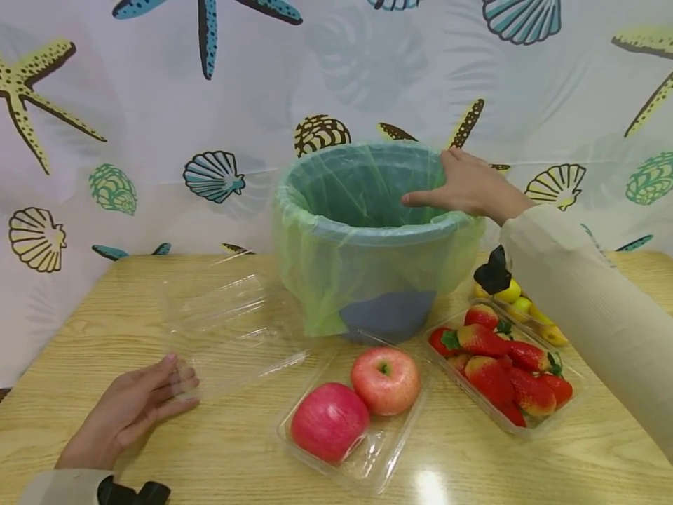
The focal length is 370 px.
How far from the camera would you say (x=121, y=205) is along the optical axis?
632 mm

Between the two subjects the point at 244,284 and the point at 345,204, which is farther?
the point at 244,284

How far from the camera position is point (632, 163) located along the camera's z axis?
538 mm

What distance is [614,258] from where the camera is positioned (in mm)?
646

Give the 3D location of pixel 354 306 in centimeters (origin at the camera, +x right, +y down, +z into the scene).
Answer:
(2.4, 7.5, 47.0)

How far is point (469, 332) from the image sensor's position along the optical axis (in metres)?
0.438

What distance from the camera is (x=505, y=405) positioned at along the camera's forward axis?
39.7 centimetres

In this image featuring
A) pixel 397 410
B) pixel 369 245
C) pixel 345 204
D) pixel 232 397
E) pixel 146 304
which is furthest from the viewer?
pixel 146 304

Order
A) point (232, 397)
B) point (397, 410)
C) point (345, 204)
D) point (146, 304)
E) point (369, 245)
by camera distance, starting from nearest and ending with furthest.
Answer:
1. point (369, 245)
2. point (397, 410)
3. point (232, 397)
4. point (345, 204)
5. point (146, 304)

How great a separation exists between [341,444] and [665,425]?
25.4cm

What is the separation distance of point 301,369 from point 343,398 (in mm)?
116

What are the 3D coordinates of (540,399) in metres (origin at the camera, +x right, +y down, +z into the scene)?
(0.217, 0.173, 0.390)

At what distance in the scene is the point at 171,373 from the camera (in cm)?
42.7

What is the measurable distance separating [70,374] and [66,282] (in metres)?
0.168

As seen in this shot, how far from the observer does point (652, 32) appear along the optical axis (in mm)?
422

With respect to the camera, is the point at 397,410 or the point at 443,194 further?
the point at 397,410

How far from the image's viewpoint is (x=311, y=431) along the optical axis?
36.1 cm

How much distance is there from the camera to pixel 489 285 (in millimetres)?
348

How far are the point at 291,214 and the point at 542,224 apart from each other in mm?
221

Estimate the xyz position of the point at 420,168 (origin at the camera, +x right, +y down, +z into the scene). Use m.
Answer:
(0.113, -0.125, 0.493)

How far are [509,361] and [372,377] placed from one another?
16.9cm

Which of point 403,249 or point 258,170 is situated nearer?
point 403,249

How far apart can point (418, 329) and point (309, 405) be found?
216 millimetres
